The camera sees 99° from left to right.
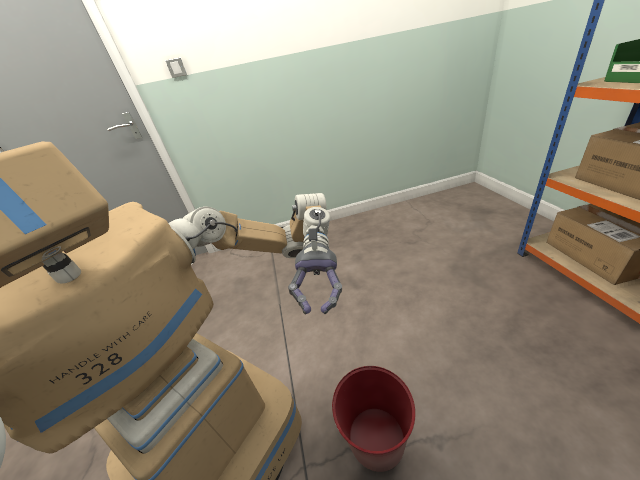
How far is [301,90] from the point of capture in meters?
1.775

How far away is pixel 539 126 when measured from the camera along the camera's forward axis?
1773mm

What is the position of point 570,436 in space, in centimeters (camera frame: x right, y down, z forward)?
(84.0, 65.9, 92.0)

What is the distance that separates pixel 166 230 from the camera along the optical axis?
24.19 inches

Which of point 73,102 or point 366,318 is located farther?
point 73,102

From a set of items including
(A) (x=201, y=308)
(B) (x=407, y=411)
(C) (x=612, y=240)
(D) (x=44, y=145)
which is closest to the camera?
(D) (x=44, y=145)

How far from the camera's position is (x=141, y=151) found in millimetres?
1748

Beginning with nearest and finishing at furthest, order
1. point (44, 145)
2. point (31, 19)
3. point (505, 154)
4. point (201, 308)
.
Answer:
point (44, 145) → point (201, 308) → point (31, 19) → point (505, 154)

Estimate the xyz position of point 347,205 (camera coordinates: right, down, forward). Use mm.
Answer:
(230, -289, 2294)

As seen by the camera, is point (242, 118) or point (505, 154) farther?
point (505, 154)

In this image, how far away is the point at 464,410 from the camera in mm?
1032

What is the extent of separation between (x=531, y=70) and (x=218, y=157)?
82.30 inches

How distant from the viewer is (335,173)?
83.82 inches

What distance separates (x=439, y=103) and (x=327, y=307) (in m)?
2.078

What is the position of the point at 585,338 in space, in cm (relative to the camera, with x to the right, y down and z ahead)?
(113.7, 42.2, 117.5)

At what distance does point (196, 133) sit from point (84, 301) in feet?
5.119

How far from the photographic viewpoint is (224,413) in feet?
2.596

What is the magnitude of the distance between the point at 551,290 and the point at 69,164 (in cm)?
187.9

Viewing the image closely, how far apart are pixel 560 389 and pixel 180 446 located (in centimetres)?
130.4

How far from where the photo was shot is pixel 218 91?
1674 millimetres

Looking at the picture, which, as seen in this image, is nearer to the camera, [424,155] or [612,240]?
[612,240]

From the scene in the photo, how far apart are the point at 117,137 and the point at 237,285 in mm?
1169

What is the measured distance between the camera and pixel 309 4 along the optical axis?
155.7 centimetres
